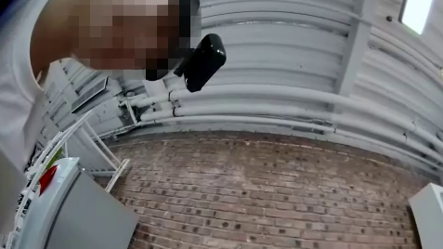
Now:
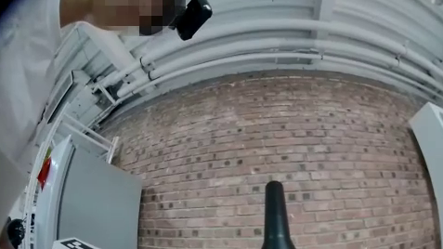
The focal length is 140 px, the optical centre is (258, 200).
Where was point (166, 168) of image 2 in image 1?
[165, 211]
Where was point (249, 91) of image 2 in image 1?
[261, 154]
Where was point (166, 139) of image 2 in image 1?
[173, 181]
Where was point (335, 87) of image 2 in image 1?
[342, 162]
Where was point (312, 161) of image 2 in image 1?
[308, 238]
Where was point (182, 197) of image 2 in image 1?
[173, 246]
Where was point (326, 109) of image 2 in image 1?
[330, 184]
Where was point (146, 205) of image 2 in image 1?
[136, 241]
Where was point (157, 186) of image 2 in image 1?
[152, 226]
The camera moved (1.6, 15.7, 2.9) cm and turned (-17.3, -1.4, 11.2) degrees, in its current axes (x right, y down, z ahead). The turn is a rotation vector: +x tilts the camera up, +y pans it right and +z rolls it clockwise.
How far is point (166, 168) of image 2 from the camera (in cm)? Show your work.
In image 1: (165, 211)
Lens distortion: too large to triangulate
Depth: about 87.6 cm
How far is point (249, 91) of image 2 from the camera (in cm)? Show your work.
In image 1: (261, 154)
Lens distortion: too large to triangulate
Depth: about 97.0 cm
